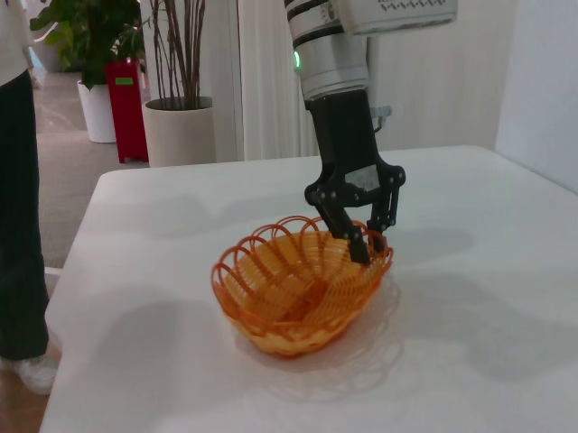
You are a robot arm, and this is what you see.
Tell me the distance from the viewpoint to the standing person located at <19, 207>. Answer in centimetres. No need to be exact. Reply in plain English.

In camera coordinates, the standing person located at <19, 207> has a depth of 124 centimeters.

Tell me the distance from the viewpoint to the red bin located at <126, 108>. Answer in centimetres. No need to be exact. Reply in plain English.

In camera coordinates, the red bin located at <126, 108> has a depth of 307 centimeters.

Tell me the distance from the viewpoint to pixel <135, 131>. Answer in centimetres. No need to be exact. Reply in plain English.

In camera coordinates, pixel <135, 131> has a depth of 311 centimeters.

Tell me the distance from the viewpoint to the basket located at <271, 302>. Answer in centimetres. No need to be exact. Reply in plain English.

In camera coordinates, the basket located at <271, 302> has a depth of 43 centimeters.

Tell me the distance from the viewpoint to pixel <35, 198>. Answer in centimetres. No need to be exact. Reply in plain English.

In camera coordinates, pixel <35, 198> has a depth of 128 centimeters.

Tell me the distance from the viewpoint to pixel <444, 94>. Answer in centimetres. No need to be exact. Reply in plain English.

In camera coordinates, pixel <444, 94> has a depth of 106 centimeters.

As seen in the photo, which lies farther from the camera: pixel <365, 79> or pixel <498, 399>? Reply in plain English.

Ranking pixel <365, 79> and pixel <498, 399> by depth, the farther comes out as pixel <365, 79>.

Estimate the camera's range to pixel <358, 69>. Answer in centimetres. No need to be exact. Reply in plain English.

The camera is separated from pixel <358, 69> by 39 centimeters.

